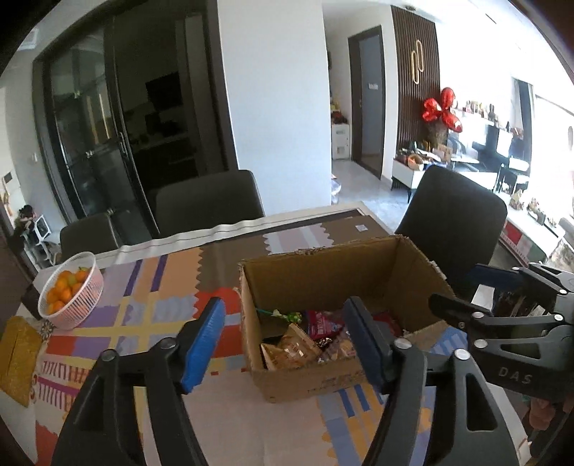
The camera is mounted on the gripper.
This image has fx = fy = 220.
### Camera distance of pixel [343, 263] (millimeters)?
301 millimeters

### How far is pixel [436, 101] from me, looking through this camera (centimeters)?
166.1 centimeters

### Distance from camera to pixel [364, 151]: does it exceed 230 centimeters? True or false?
true

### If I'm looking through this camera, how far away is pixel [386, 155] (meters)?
2.370 meters

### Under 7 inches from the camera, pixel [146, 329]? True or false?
false

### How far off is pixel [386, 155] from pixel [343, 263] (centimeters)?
263.8 centimeters

